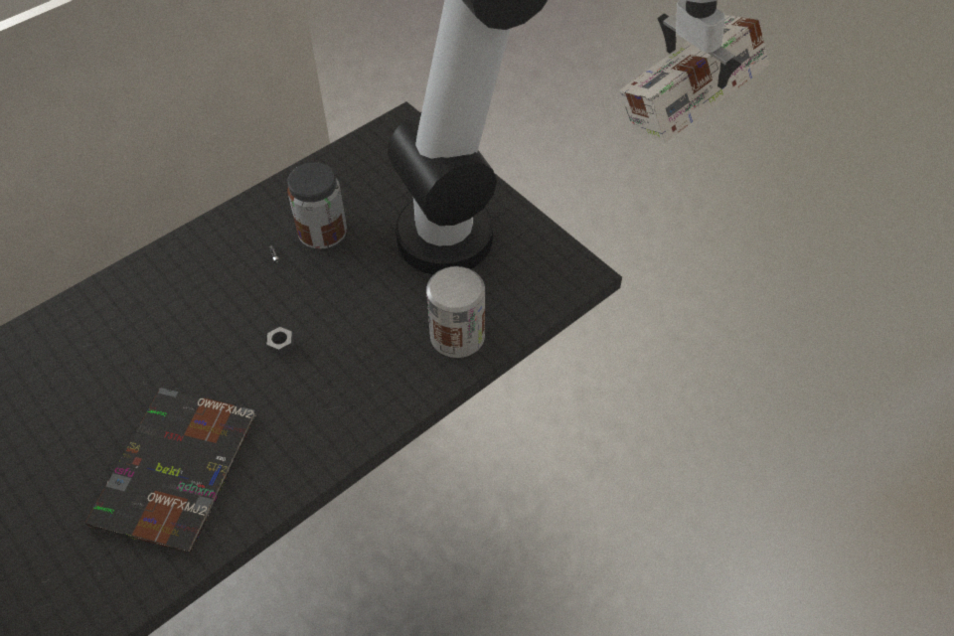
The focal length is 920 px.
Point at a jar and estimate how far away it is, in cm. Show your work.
Pixel: (317, 205)
Endpoints: (308, 163), (324, 248)
Apparent span = √((324 - 308)² + (248 - 163)²) = 86 px
Actual span ≈ 12.4 cm
Distance from the camera = focal length × actual span / apparent span = 920 × 12.4 / 86 = 132.7 cm
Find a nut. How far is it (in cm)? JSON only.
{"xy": [277, 336], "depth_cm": 124.2}
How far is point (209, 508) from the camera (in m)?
1.10
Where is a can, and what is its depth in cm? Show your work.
Pixel: (456, 311)
Endpoints: (455, 266), (455, 357)
Apparent span = 357 - 266 = 91 px
Actual span ≈ 12.3 cm
Distance from the camera = focal length × actual span / apparent span = 920 × 12.3 / 91 = 124.4 cm
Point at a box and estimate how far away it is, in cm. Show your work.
Pixel: (692, 81)
Endpoints: (631, 124), (760, 30)
Apparent span = √((760 - 631)² + (124 - 30)²) = 160 px
Actual span ≈ 22.9 cm
Distance from the camera = focal length × actual span / apparent span = 920 × 22.9 / 160 = 131.7 cm
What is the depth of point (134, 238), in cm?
174.2
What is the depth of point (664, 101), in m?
1.29
